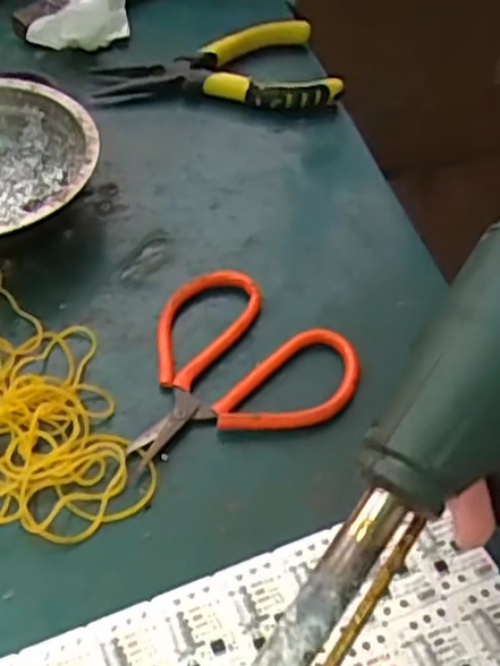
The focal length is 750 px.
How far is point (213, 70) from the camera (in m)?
0.442
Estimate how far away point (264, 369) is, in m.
0.340
